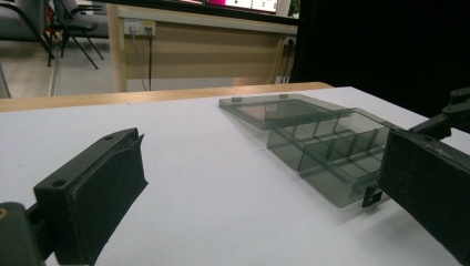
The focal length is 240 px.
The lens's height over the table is 17 cm.
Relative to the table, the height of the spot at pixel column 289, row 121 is 3 cm.
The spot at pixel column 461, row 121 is 11 cm above the table.
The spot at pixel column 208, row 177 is 0 cm above the table.
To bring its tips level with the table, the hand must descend 12 cm.
